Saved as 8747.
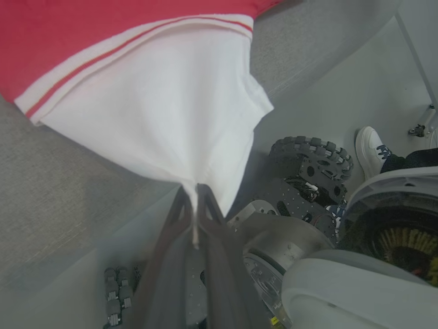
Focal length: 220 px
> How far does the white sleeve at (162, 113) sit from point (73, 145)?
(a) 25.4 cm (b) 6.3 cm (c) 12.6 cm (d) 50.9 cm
b
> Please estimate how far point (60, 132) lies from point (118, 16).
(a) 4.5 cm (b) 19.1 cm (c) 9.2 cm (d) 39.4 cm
c
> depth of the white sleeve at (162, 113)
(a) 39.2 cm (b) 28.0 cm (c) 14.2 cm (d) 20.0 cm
c
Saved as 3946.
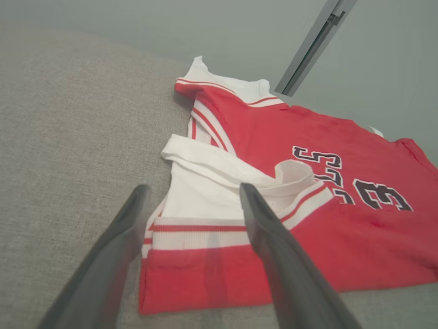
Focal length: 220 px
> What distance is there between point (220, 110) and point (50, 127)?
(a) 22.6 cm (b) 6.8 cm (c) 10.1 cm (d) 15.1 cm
d
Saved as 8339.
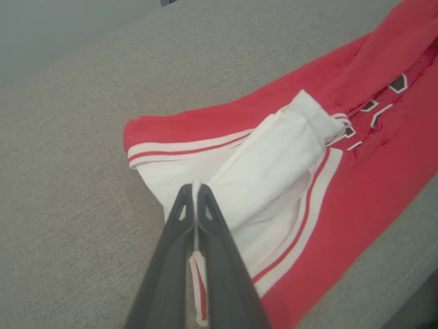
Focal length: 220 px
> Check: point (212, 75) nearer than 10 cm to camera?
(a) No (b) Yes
a
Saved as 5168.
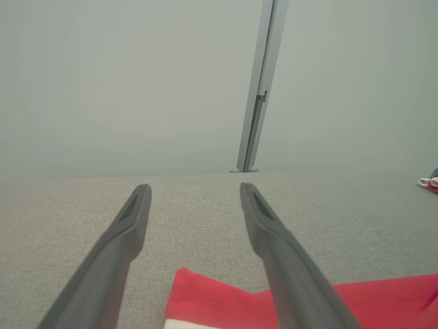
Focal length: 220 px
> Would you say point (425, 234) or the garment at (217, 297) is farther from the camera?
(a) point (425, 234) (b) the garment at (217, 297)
a
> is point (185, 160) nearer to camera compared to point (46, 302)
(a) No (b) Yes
a
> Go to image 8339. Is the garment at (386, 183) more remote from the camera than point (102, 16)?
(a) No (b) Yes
a
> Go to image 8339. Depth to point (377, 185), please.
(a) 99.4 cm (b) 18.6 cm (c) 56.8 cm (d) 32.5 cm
b
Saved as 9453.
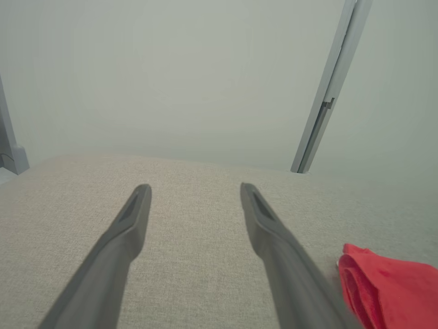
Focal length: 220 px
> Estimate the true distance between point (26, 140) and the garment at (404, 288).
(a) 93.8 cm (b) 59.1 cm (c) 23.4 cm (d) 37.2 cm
a
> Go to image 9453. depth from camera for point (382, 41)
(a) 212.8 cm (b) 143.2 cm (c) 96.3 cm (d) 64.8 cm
d
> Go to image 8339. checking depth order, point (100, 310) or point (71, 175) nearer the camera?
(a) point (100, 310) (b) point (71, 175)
a
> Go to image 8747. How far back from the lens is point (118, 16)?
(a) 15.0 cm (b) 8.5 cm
a
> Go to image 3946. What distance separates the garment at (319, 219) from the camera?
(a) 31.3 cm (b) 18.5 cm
b
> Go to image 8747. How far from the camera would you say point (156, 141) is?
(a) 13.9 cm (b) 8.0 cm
a
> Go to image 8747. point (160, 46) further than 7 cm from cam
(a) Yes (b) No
a
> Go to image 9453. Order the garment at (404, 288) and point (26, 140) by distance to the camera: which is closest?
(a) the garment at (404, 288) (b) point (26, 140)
a
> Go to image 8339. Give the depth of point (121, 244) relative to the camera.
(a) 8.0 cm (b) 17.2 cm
b
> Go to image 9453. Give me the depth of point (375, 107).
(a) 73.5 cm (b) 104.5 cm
a
